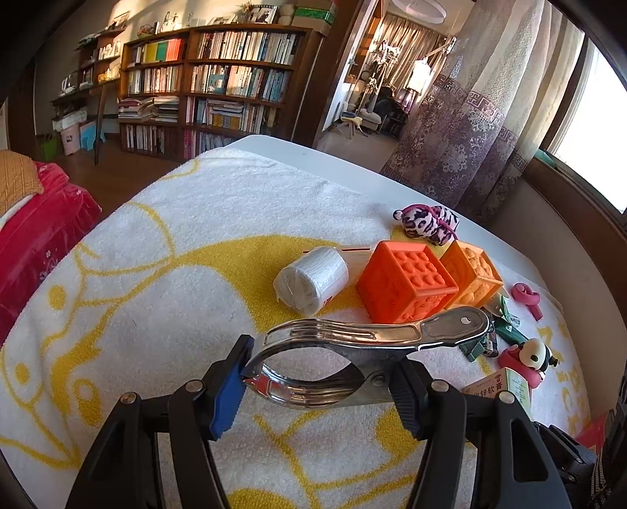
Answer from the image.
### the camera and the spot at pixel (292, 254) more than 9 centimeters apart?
yes

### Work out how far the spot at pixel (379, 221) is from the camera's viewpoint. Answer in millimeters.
295 millimeters

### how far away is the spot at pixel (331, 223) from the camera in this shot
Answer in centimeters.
26.0 centimeters

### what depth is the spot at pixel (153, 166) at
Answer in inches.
56.7 inches

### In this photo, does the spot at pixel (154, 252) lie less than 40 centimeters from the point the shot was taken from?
yes

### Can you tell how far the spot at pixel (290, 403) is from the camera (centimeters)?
10.4 centimeters

